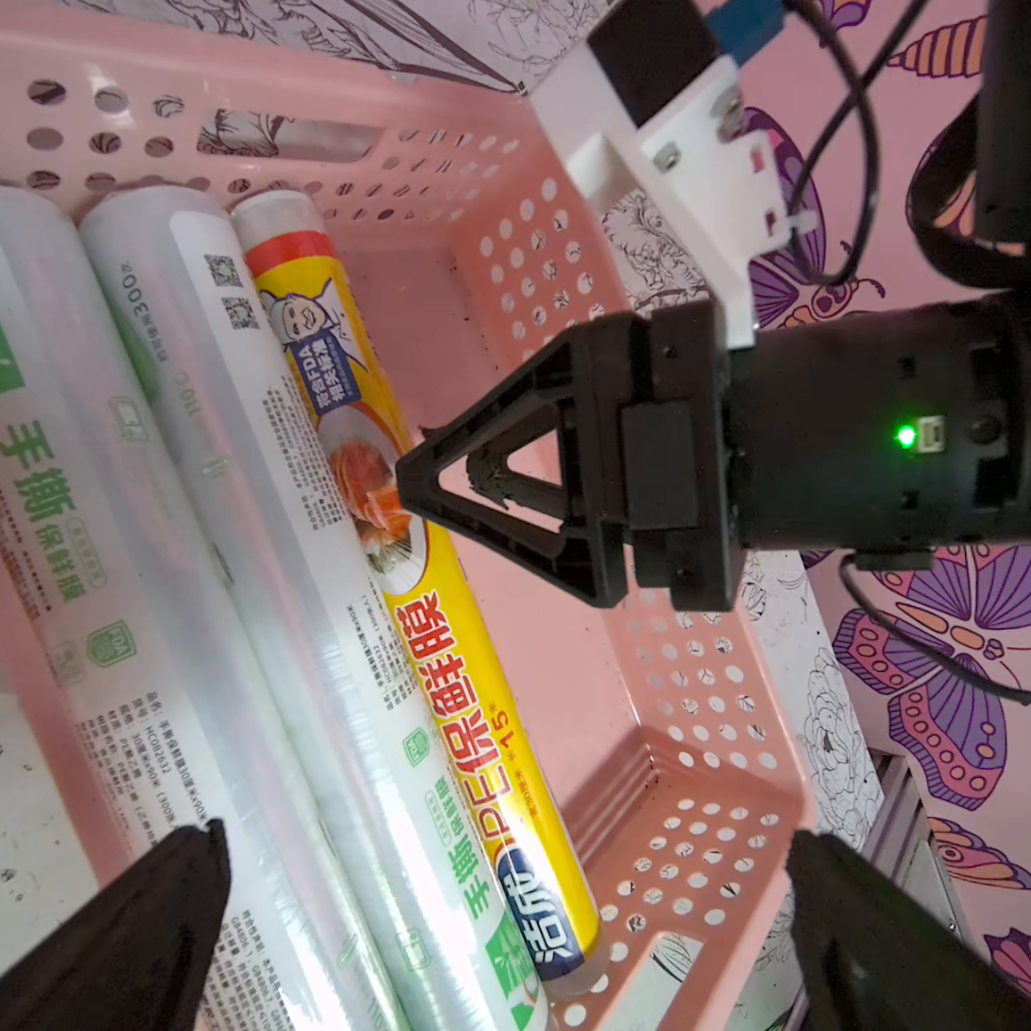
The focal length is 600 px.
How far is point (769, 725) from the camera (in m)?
0.289
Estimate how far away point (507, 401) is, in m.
0.167
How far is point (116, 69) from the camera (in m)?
0.152
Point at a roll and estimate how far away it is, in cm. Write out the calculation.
Pixel: (159, 235)
Endpoints: (259, 657), (385, 605)
Apparent span = sqrt((385 - 259)^2 + (657 - 605)^2) = 136 px
Real span: about 4.2 cm
Depth = focal length * real span / apparent span = 600 * 4.2 / 136 = 18.5 cm
